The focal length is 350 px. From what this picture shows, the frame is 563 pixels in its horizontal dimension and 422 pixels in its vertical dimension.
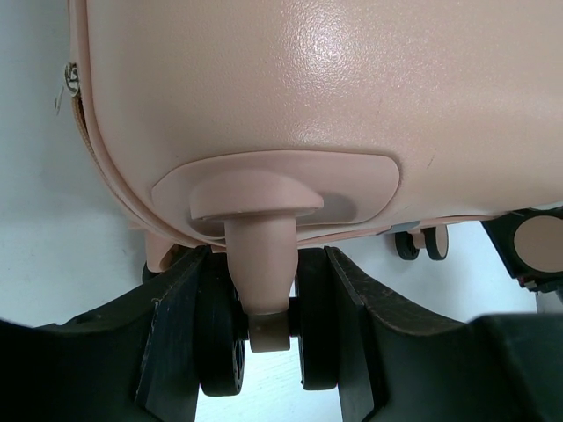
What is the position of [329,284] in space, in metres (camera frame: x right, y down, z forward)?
(0.016, 0.026, 0.120)

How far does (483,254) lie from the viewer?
0.55 meters

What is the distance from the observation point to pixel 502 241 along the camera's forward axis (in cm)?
34.7

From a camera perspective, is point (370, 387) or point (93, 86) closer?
point (370, 387)

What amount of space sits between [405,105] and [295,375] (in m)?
0.32

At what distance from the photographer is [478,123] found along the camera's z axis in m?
0.12

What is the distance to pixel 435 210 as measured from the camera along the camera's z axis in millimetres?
154

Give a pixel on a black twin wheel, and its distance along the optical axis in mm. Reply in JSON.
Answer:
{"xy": [220, 338], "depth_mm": 110}

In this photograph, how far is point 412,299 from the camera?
44.8 cm

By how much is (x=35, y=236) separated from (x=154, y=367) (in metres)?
0.22

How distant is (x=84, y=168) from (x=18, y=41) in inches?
4.03

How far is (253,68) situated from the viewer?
96 mm

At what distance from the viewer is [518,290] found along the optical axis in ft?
1.97

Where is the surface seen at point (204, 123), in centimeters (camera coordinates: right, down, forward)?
(-2.4, -2.7, 10.2)

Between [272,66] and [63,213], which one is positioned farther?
[63,213]

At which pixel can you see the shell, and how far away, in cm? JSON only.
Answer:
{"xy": [308, 88], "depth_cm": 10.0}

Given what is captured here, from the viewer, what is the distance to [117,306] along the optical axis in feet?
0.26

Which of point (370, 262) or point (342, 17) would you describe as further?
point (370, 262)

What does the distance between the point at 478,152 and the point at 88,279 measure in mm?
273
